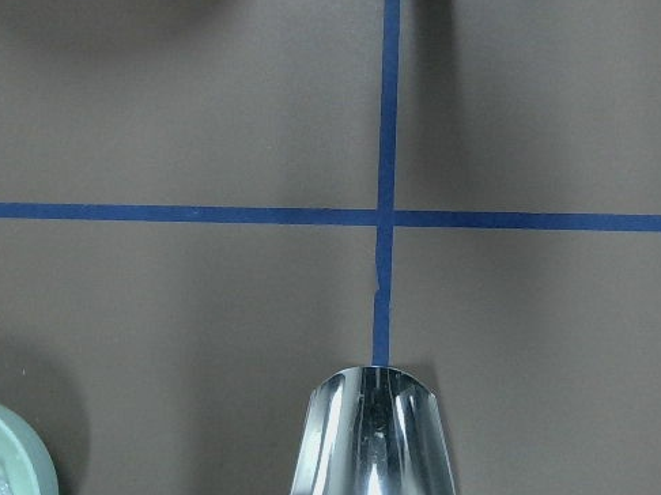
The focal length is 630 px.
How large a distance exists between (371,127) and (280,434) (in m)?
0.196

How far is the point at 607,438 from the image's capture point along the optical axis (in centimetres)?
35.9

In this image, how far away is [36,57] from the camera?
418mm

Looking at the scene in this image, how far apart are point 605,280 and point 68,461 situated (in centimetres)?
34.3

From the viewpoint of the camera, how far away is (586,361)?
364 millimetres

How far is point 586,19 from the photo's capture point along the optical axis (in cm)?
38.1

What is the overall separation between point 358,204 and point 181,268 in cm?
11.7

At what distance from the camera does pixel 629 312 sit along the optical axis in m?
0.363

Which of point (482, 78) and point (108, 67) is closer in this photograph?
point (482, 78)

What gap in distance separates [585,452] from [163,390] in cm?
25.3

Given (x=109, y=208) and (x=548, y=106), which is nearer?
(x=548, y=106)

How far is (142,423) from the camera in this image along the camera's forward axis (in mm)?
389

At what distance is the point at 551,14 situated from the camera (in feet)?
1.260

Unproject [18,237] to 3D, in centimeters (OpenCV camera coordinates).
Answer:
(-19.9, -0.7, 40.9)

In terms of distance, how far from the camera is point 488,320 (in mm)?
372

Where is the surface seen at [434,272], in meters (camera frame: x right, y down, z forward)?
(0.063, 0.015, 0.378)

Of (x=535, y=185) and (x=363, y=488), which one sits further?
(x=535, y=185)

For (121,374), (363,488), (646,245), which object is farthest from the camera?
(121,374)

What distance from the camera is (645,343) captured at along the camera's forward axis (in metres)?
0.361

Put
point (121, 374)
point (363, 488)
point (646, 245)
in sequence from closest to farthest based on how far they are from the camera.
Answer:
point (363, 488), point (646, 245), point (121, 374)

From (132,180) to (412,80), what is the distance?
0.187 meters

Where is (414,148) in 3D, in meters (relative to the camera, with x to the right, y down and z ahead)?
(0.052, -0.061, 0.386)

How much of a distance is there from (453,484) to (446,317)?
0.312 ft
